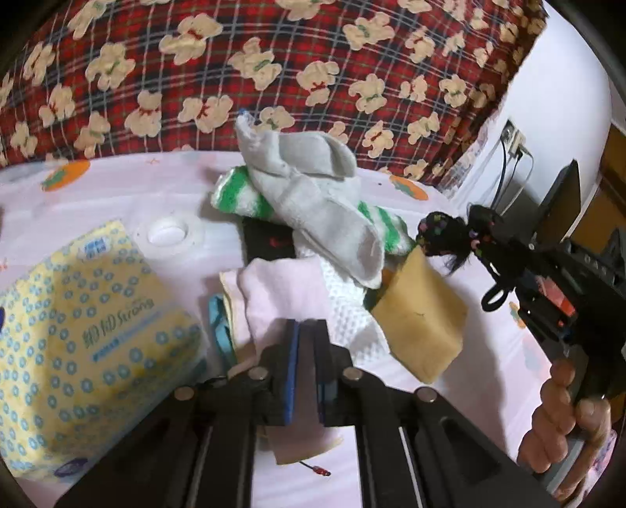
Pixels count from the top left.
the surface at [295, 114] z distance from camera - 0.307 m.
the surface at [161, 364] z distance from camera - 0.070 m.
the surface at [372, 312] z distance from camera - 0.164 m.
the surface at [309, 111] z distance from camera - 0.308 m.
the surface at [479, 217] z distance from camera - 0.160 m.
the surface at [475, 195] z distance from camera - 0.584 m.
